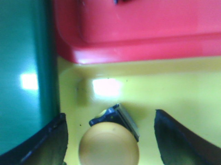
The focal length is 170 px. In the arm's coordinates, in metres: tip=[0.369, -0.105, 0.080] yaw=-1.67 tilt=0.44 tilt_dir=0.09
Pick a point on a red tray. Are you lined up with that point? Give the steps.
Red tray: pixel (144, 30)
Spot straight below the gripper: (113, 124)
Error right in the image ~ 0.030 m
Error up in the image ~ 0.084 m
Image right, in the arm's axes = (cos(yaw), sin(yaw)) = (cos(-1.67), sin(-1.67)) = (-0.099, -0.995)
Image up, in the arm's axes = (-sin(yaw), cos(yaw)) = (0.995, -0.099)
Move = error right * image right + error up * image up = 0.030 * (-0.099, -0.995) + 0.084 * (0.995, -0.099) = (0.081, -0.038) m
New position = tip + move = (0.369, -0.105) + (0.081, -0.038) = (0.450, -0.143) m
Distance to move = sqrt(0.081**2 + (-0.038)**2) = 0.089 m
Lined up (within 0.02 m)? 0.089 >= 0.02, so no
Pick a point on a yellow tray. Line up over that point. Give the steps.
Yellow tray: pixel (179, 92)
Spot straight below the gripper: (113, 124)
Error right in the image ~ 0.063 m
Error up in the image ~ 0.019 m
Image right, in the arm's axes = (cos(yaw), sin(yaw)) = (cos(-1.67), sin(-1.67)) = (-0.099, -0.995)
Image up, in the arm's axes = (-sin(yaw), cos(yaw)) = (0.995, -0.099)
Move = error right * image right + error up * image up = 0.063 * (-0.099, -0.995) + 0.019 * (0.995, -0.099) = (0.013, -0.065) m
New position = tip + move = (0.369, -0.105) + (0.013, -0.065) = (0.382, -0.170) m
Distance to move = sqrt(0.013**2 + (-0.065)**2) = 0.066 m
Lined up already (within 0.02 m)? 0.066 >= 0.02, so no
